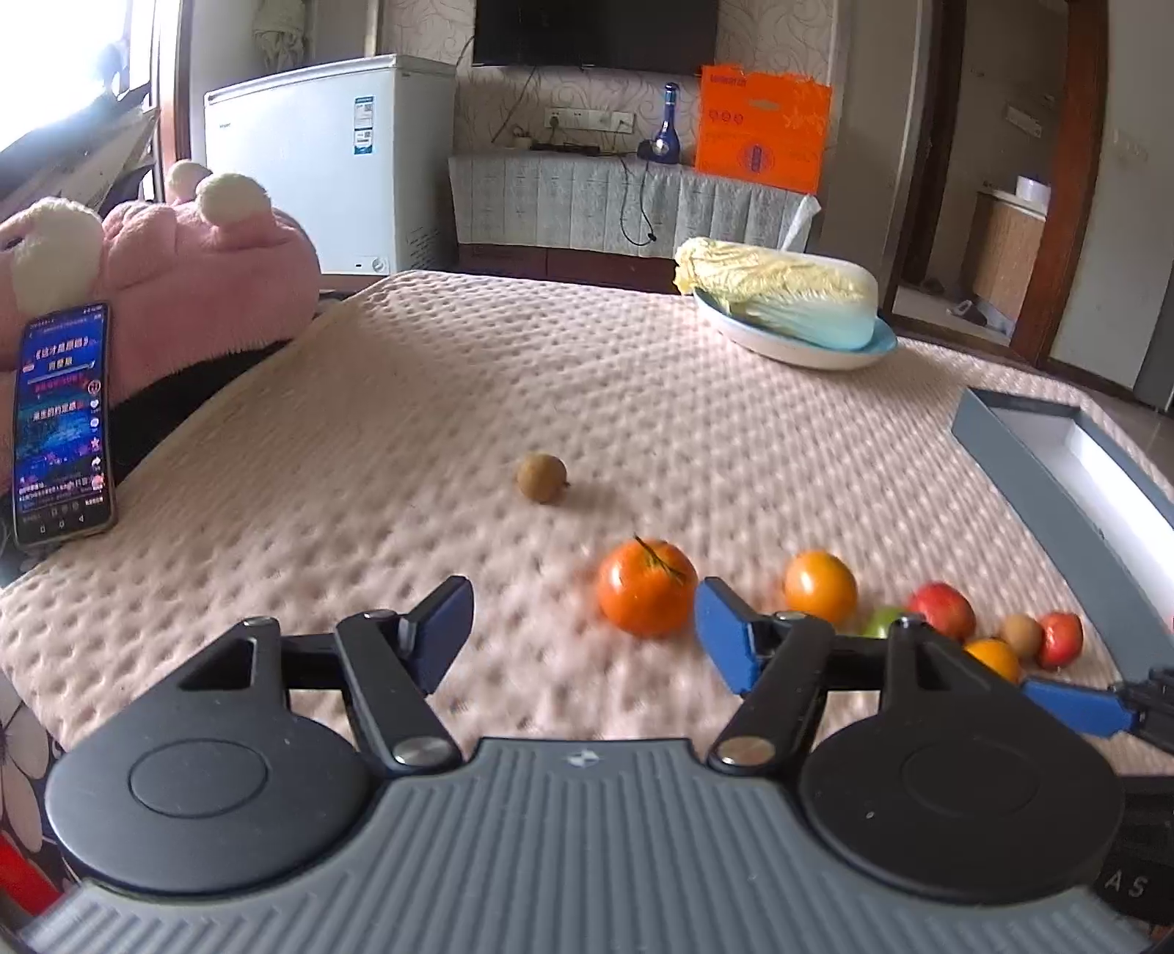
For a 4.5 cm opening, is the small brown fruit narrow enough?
Yes.
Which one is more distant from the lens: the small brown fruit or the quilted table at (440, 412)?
quilted table
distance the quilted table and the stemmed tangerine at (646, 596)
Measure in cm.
20.0
